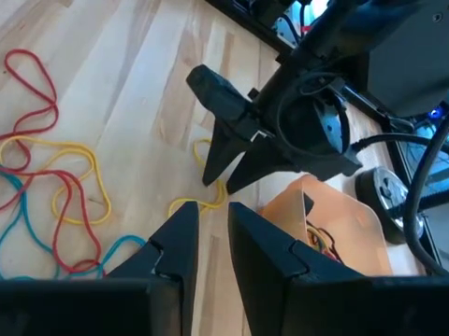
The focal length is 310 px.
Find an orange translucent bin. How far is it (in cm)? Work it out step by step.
Location: (340, 215)
Edge pixels: (280, 194), (386, 252)
Apparent size = √((386 − 280)² + (252 − 194)²) = 121 px
True size ≈ 13.6 cm
Depth = focal length × true size / apparent size = 310 × 13.6 / 121 = 34.8 cm
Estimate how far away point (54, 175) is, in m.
0.244
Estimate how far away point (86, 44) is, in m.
0.329
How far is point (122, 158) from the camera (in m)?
0.286
